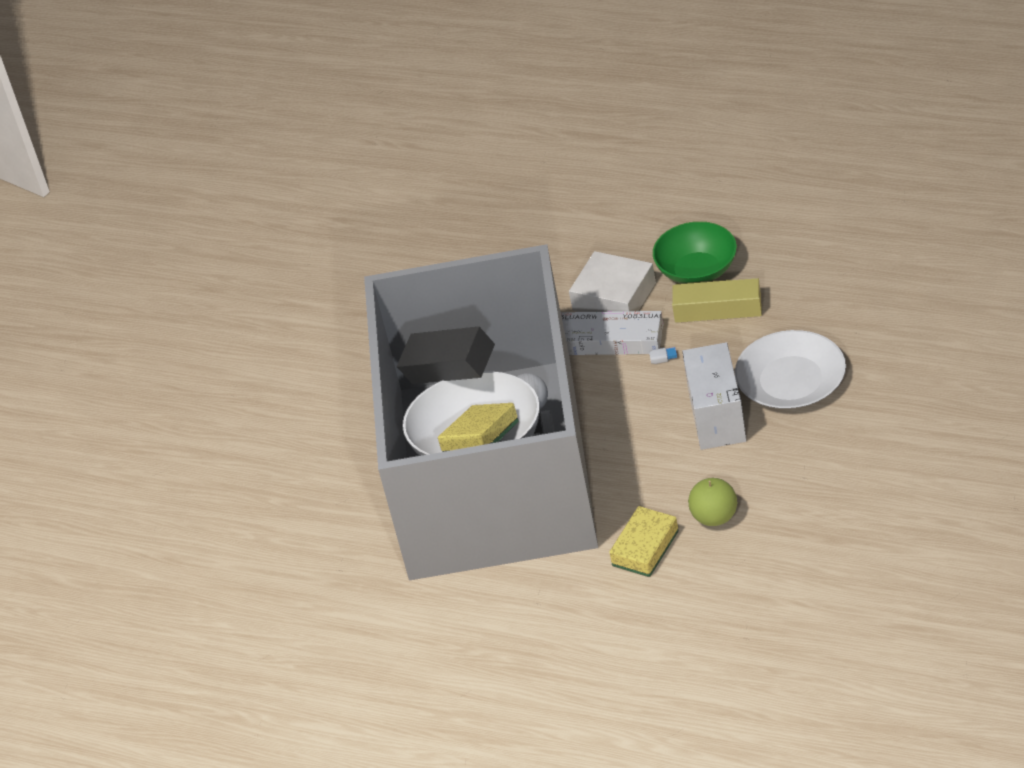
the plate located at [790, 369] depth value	3.8 m.
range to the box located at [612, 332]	3.9 m.
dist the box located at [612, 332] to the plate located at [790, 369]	0.3 m.
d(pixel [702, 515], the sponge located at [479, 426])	0.3 m.
